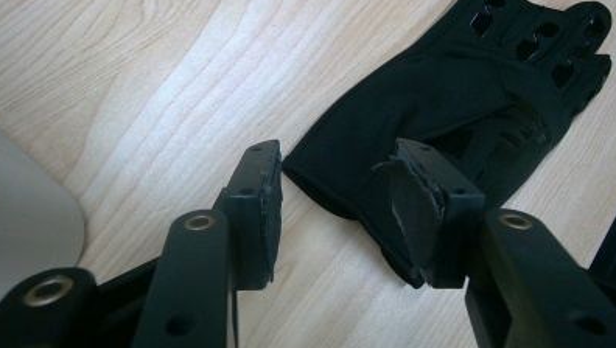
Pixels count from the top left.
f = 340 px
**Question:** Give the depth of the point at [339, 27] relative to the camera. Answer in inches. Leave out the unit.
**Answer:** 7.9

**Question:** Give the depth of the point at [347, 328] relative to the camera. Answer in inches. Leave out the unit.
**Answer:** 6.2

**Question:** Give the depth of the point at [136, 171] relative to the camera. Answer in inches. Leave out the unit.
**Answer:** 6.6

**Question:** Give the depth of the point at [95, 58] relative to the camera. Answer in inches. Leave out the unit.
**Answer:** 7.1

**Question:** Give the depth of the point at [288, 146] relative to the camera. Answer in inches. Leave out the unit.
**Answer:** 7.0

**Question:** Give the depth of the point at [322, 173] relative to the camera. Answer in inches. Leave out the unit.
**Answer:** 6.3

